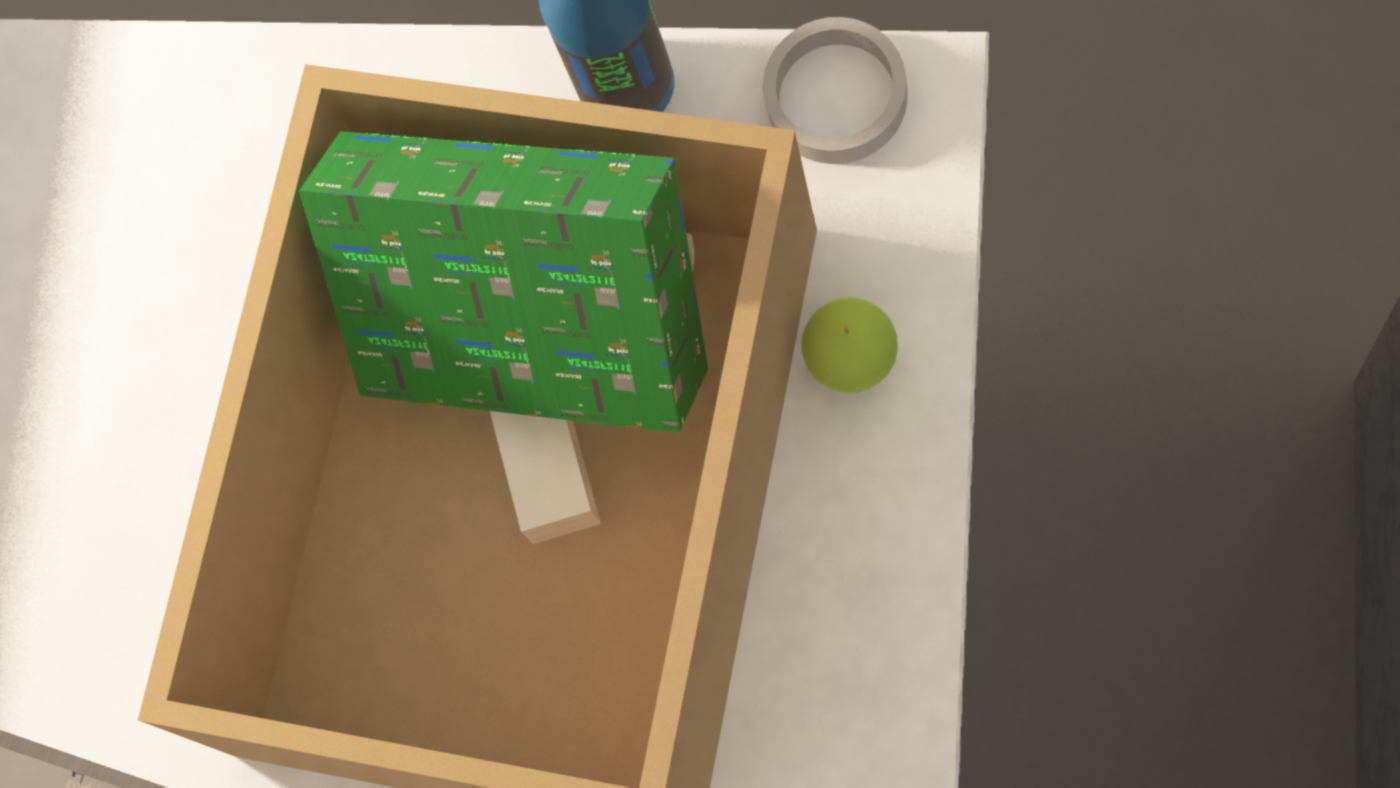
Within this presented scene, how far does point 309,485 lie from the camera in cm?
146.5

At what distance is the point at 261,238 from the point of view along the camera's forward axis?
1.354 m

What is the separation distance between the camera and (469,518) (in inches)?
57.72

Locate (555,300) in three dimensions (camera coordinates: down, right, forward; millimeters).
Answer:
(-54, -83, 1329)

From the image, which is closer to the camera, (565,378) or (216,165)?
(565,378)

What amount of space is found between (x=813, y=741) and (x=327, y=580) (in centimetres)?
32.7

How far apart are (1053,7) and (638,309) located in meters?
1.218

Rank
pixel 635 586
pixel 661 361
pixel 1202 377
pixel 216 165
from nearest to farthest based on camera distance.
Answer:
pixel 661 361, pixel 635 586, pixel 216 165, pixel 1202 377

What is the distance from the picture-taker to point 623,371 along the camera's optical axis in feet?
4.434

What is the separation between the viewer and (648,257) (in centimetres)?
128.6

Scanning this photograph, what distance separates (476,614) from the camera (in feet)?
4.752

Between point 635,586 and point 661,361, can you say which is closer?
point 661,361

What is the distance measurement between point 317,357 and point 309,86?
6.86 inches

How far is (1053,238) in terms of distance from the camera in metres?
2.338

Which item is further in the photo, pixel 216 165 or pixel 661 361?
pixel 216 165

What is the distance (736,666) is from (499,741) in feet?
0.505

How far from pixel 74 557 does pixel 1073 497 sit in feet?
3.577

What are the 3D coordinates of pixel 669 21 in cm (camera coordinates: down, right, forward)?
(-39.8, -3.3, 245.7)

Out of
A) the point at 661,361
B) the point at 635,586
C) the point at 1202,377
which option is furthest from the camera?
the point at 1202,377

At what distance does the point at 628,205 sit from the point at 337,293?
0.683 ft

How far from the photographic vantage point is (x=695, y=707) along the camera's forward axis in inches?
51.10

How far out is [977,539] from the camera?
89.15 inches

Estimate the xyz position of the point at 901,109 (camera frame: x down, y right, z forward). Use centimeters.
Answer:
(-18.4, 13.0, 148.8)
